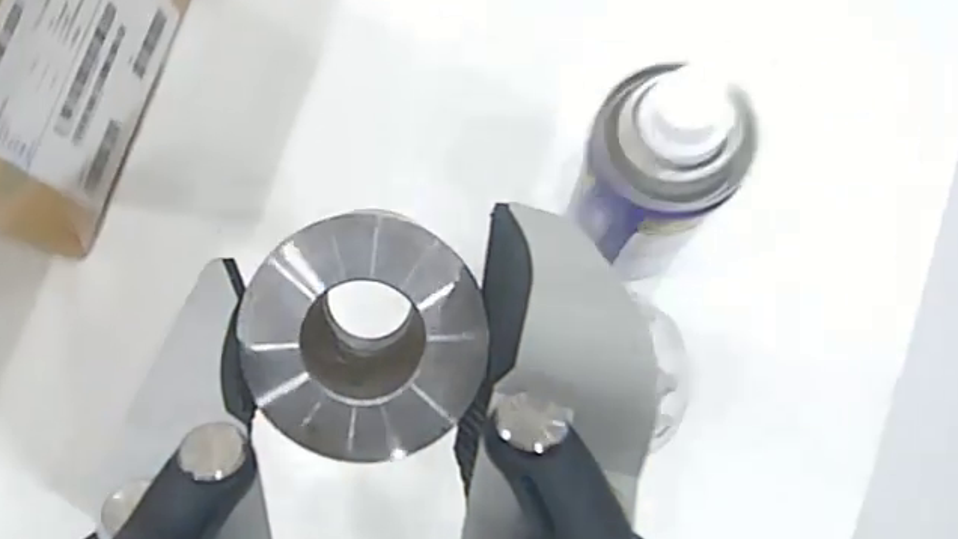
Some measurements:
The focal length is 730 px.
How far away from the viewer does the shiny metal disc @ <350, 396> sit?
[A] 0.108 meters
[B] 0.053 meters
A
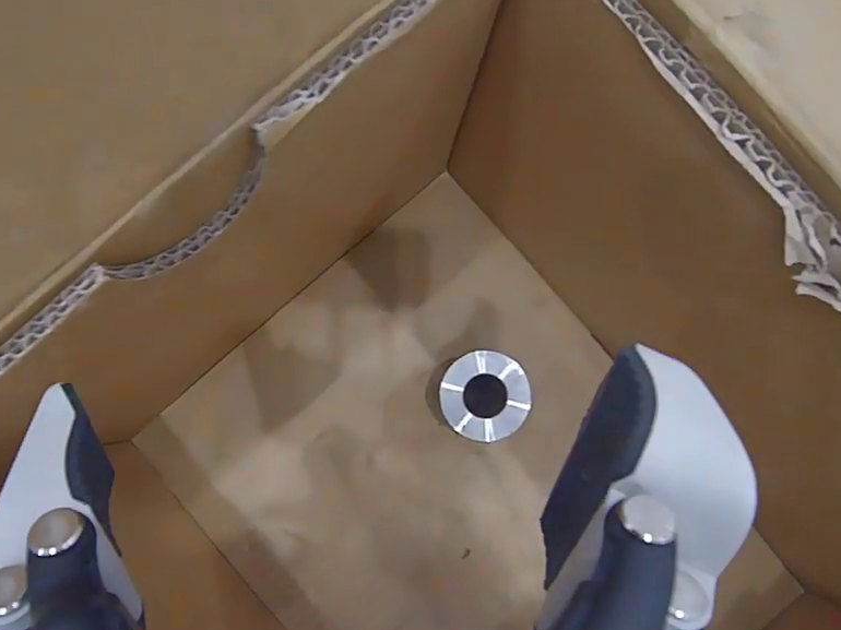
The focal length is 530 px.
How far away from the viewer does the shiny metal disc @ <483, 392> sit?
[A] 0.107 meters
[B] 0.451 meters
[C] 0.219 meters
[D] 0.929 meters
C
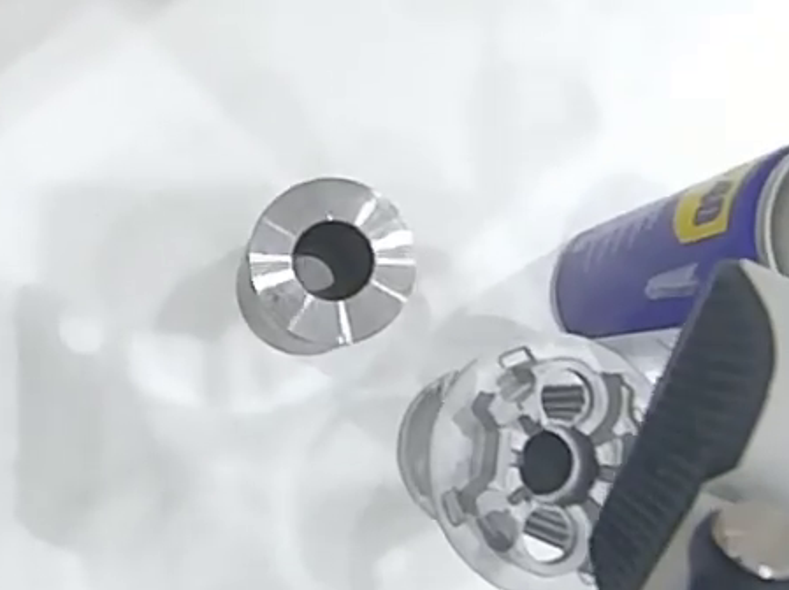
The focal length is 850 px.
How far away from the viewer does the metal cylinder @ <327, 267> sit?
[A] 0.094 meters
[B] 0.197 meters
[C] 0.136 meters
B
